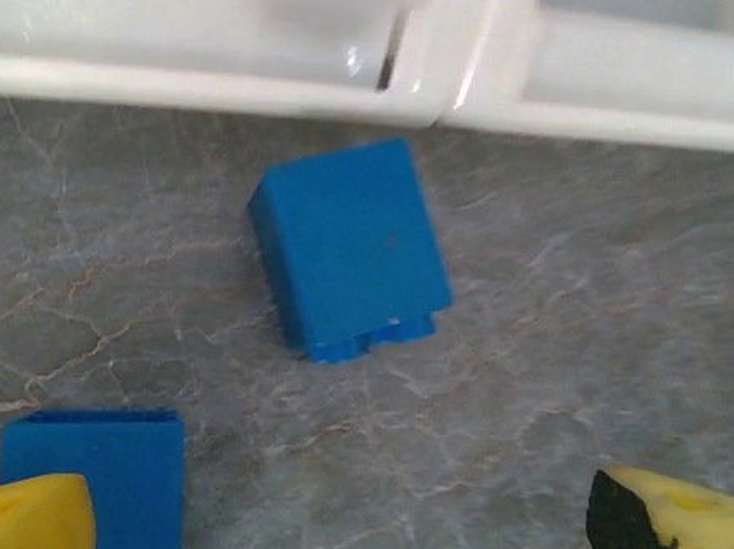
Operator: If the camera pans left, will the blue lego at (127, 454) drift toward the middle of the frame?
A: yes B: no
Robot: A
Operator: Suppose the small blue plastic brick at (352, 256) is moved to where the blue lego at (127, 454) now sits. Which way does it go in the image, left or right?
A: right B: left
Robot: B
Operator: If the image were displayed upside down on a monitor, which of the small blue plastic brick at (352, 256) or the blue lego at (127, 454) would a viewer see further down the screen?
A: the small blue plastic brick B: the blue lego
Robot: A
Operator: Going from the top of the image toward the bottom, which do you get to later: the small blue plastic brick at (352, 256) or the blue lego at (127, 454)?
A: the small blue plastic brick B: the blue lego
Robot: B
